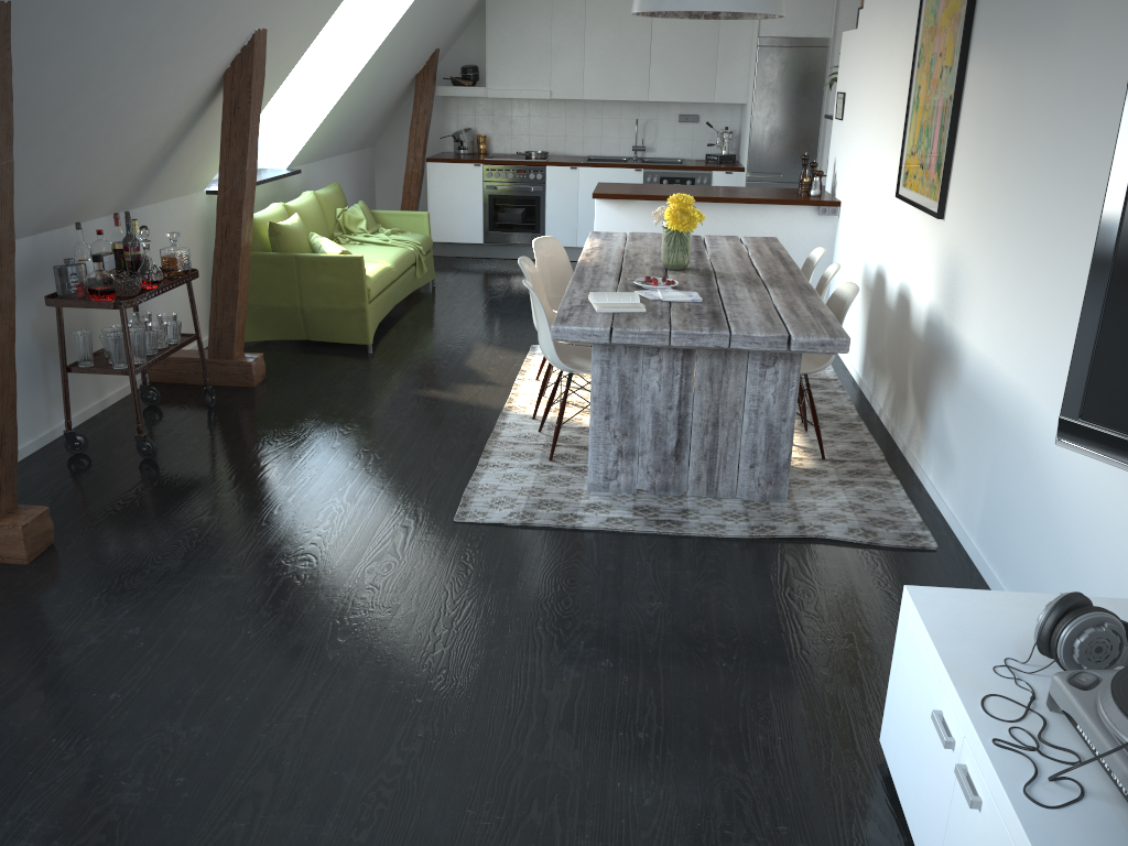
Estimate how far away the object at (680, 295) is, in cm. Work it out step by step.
Endpoints: (659, 295), (700, 296)
Actual span ≈ 18.0 cm
Span in the image = √((700 - 659)² + (296 - 295)²) = 41 px
Focal length ≈ 980 px
Distance from the camera = focal length · actual span / span in the image = 980 · 18.0 / 41 = 430.2 cm
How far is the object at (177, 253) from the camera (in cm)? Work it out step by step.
Endpoints: (172, 232), (177, 275)
Actual span ≈ 21.5 cm
Span in the image = √((177 - 172)² + (275 - 232)²) = 43 px
Distance from the camera = focal length · actual span / span in the image = 980 · 21.5 / 43 = 490.0 cm
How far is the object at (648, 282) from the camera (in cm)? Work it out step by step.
Endpoints: (631, 282), (665, 280)
Actual span ≈ 15.4 cm
Span in the image = √((665 - 631)² + (282 - 280)²) = 34 px
Distance from the camera = focal length · actual span / span in the image = 980 · 15.4 / 34 = 443.9 cm
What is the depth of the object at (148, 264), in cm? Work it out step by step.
Endpoints: (143, 225), (153, 289)
Actual span ≈ 29.4 cm
Span in the image = √((153 - 143)² + (289 - 225)²) = 65 px
Distance from the camera = focal length · actual span / span in the image = 980 · 29.4 / 65 = 443.3 cm
